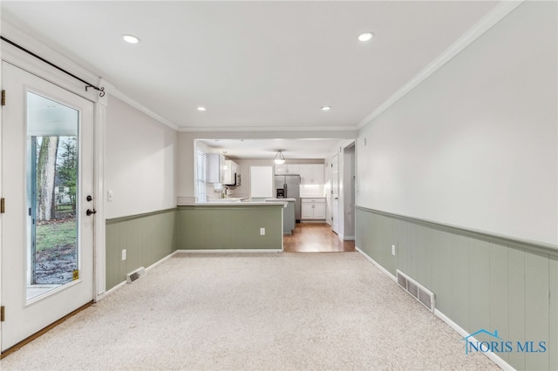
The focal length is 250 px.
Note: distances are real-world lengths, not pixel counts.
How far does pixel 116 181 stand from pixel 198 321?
6.16 feet

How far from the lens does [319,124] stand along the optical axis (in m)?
4.64

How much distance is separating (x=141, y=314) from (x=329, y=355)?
175 cm

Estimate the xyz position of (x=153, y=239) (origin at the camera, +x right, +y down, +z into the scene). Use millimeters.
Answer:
(-1902, 815, 3877)

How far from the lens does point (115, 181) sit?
2971 millimetres

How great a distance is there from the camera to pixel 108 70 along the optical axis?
2.52 meters

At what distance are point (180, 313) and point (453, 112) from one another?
118 inches

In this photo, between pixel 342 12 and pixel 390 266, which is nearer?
pixel 342 12

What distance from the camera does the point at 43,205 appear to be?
217 cm

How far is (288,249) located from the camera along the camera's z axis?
508 centimetres

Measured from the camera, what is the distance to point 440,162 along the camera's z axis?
2285mm

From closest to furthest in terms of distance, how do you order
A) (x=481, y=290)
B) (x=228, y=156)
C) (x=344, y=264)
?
1. (x=481, y=290)
2. (x=344, y=264)
3. (x=228, y=156)

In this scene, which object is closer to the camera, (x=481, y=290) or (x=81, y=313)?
(x=481, y=290)

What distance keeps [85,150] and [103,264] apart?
1.23 metres

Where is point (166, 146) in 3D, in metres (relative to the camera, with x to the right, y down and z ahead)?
(-1.91, -0.66, 4.32)

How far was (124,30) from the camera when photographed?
72.6 inches

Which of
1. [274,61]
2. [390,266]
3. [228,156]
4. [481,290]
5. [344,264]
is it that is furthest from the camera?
[228,156]

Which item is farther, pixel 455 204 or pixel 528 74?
pixel 455 204

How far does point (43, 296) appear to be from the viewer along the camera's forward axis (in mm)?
2102

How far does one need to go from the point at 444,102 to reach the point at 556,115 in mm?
977

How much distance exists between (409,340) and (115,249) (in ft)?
10.3

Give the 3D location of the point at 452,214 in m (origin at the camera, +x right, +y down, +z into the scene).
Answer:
(1.45, 0.24, 2.12)

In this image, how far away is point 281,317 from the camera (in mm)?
2326
